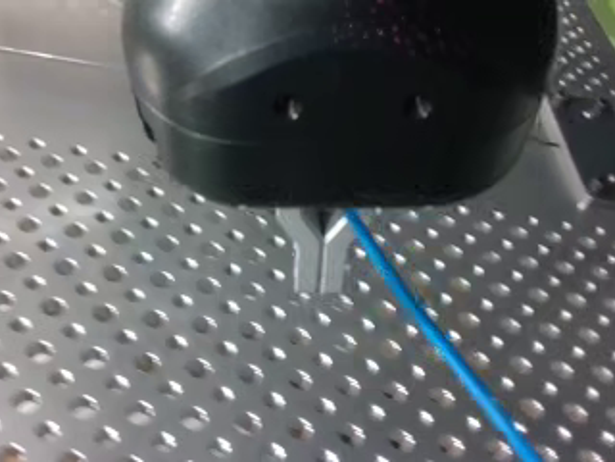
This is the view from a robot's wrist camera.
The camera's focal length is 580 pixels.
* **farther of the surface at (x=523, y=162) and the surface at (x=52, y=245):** The surface at (x=523, y=162).
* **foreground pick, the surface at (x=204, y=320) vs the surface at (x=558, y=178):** The surface at (x=204, y=320).
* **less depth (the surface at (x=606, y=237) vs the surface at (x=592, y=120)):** The surface at (x=606, y=237).
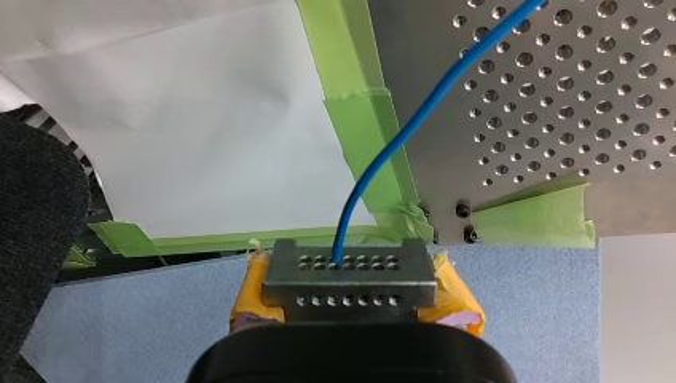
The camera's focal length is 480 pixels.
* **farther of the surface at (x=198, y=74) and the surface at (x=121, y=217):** The surface at (x=121, y=217).
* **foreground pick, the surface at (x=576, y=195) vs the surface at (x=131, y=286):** The surface at (x=576, y=195).
